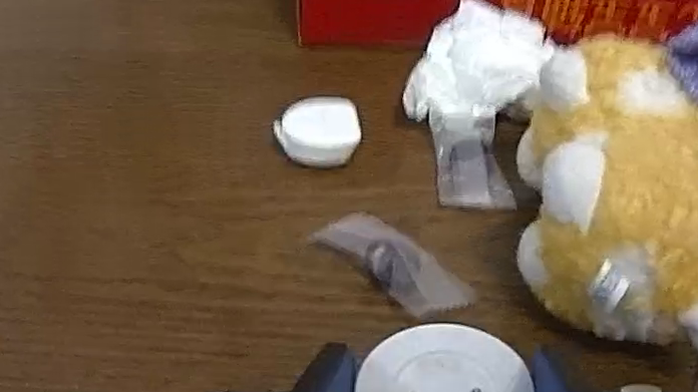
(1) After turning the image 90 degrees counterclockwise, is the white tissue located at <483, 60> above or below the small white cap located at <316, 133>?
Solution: above
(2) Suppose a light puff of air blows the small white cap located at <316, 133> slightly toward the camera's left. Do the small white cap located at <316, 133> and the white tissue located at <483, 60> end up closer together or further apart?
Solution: further apart
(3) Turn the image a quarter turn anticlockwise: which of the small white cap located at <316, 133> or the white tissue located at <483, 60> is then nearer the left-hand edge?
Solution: the white tissue
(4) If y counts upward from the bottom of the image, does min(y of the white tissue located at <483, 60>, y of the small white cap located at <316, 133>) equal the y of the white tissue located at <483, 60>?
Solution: no
